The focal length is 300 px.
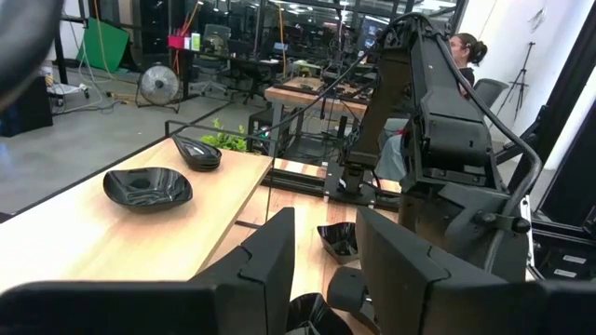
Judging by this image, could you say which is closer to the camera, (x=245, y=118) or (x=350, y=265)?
(x=350, y=265)

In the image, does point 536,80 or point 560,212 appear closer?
point 560,212

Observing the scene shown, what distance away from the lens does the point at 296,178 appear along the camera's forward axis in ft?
2.62

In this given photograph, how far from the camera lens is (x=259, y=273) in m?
0.06

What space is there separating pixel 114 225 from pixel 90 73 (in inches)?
183.75

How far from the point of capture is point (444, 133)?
0.880 feet

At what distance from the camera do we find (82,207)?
328 mm

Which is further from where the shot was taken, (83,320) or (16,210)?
(16,210)

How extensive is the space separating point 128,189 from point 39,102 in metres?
3.41

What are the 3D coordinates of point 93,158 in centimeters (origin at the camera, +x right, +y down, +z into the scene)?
(-172.1, -10.2, 249.6)

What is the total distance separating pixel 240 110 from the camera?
165.31 inches

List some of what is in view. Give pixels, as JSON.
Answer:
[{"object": "person", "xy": [463, 48]}]

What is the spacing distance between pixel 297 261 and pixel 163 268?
0.952 feet

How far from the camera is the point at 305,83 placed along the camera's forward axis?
2.53m

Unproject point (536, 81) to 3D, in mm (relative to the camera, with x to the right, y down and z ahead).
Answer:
(3053, -1153, 3843)

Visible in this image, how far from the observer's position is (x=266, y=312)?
61 millimetres

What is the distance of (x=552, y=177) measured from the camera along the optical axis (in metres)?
2.79

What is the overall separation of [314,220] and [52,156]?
271.3cm
